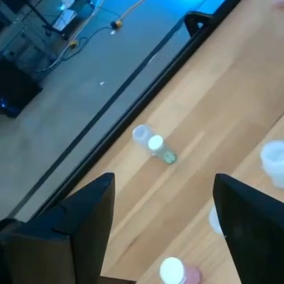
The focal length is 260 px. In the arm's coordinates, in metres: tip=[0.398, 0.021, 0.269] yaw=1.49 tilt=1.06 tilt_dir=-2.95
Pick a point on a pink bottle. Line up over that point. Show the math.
Pink bottle: pixel (174, 271)
Going straight down, the gripper lands at: (248, 282)
Offset right in the image ≈ -0.058 m
Offset up in the image ≈ 0.000 m
Image right, in the arm's axes = (cos(yaw), sin(yaw)) = (cos(1.49), sin(1.49)) = (0.081, 0.997)
Image up, in the arm's axes = (-sin(yaw), cos(yaw)) = (-0.997, 0.081)
Move = offset right × image right + offset up × image up = -0.058 × (0.081, 0.997) + 0.000 × (-0.997, 0.081) = (-0.005, -0.058) m
New position = tip + move = (0.398, 0.021) + (-0.005, -0.058) = (0.393, -0.037) m
Distance to move = √((-0.005)² + (-0.058)²) = 0.058 m
Lined up to begin with (within 0.02 m)? 0.058 ≥ 0.02, so no
